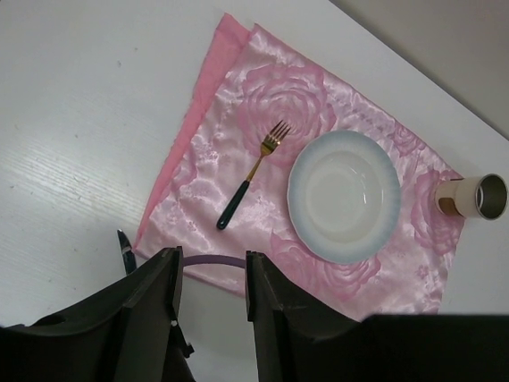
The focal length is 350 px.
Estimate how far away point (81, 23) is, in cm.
46.3
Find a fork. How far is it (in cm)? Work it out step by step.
Pixel: (274, 138)
Endpoints: (216, 226), (284, 122)
Size in pixels = sqrt((284 - 216)^2 + (226 - 122)^2) = 124 px
Real size ≈ 19.4 cm
Distance from the camera = focal length * real size / size in pixels = 350 * 19.4 / 124 = 54.8 cm
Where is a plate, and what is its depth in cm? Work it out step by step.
Pixel: (344, 188)
Endpoints: (344, 131), (344, 264)
Size in pixels = 264 - 131 = 133 px
Real size ≈ 20.8 cm
Distance from the camera = focal length * real size / size in pixels = 350 * 20.8 / 133 = 54.7 cm
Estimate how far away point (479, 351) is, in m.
0.032
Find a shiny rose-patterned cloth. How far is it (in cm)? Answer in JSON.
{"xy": [256, 82], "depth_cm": 52.7}
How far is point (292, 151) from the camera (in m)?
0.554
